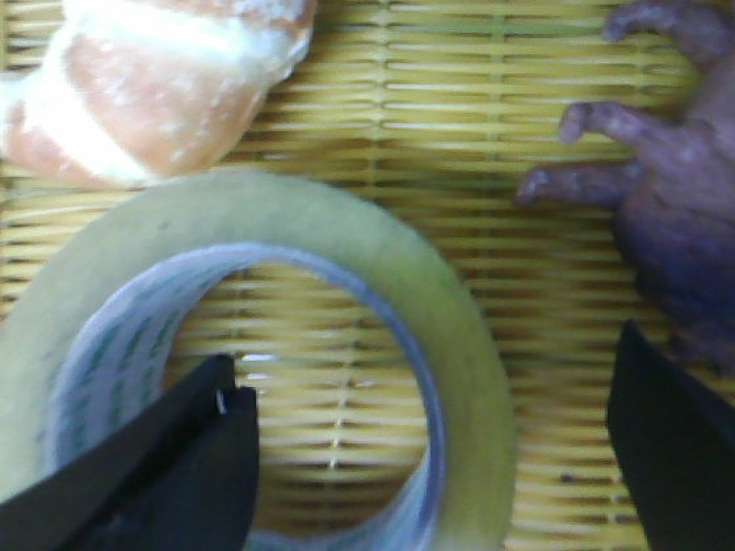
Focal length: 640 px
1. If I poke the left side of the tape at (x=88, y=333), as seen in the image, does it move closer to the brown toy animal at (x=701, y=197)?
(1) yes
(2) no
1
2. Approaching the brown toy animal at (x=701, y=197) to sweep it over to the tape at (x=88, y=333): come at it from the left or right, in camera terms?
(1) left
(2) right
2
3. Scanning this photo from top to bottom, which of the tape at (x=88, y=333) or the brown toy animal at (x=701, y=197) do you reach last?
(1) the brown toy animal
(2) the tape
2
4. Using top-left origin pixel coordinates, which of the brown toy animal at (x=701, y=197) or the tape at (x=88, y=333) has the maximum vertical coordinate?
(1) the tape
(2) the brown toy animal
1
